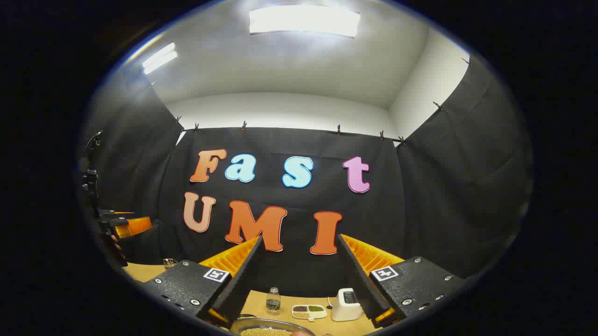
straight-line distance the surface at [370, 241] to the surface at [374, 163]: 60.4 centimeters.
farther from viewpoint the surface at [315, 65] vs the surface at [297, 164]: The surface at [315, 65].
the surface at [374, 163] or the surface at [390, 118] in front: The surface at [374, 163].
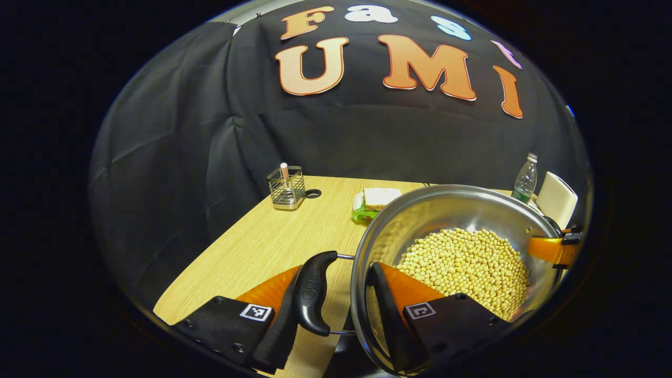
straight-line distance the surface at [430, 158] to the surface at [269, 92]: 71.5 centimeters.
farther from viewpoint the surface at [433, 120] vs the surface at [336, 307]: The surface at [433, 120].
the surface at [315, 306] or the surface at [287, 275] in front: The surface at [315, 306].
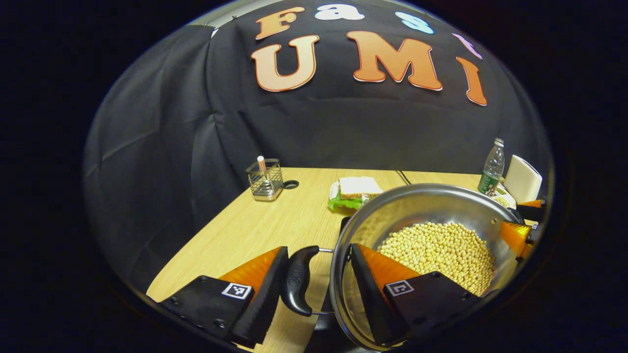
straight-line distance the surface at [429, 215] to the surface at [311, 130]: 53.5 centimeters.
farther from viewpoint the surface at [429, 215] vs the surface at [291, 108]: The surface at [291, 108].
the surface at [215, 118] or the surface at [341, 194] in front: The surface at [341, 194].
